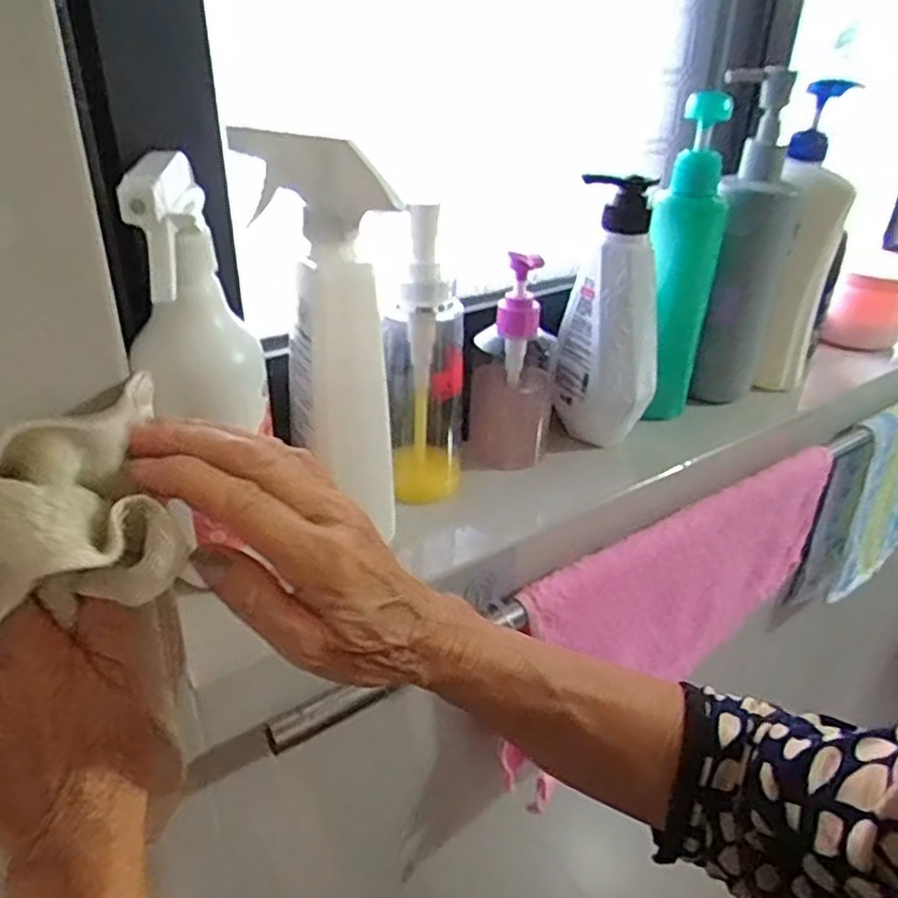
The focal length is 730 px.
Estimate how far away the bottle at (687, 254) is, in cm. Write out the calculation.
Edge pixels: (705, 89), (663, 420)
Physical size ≈ 28.2 cm
Size in the image = sqrt((705 - 663)^2 + (420 - 89)^2) = 334 px
Distance from the camera = focal length * physical size / size in the image = 730 * 28.2 / 334 = 61.6 cm
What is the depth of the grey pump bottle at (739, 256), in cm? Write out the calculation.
Edge pixels: (768, 66), (728, 404)
Physical size ≈ 29.5 cm
Size in the image = sqrt((768 - 728)^2 + (404 - 66)^2) = 340 px
Distance from the camera = focal length * physical size / size in the image = 730 * 29.5 / 340 = 63.3 cm
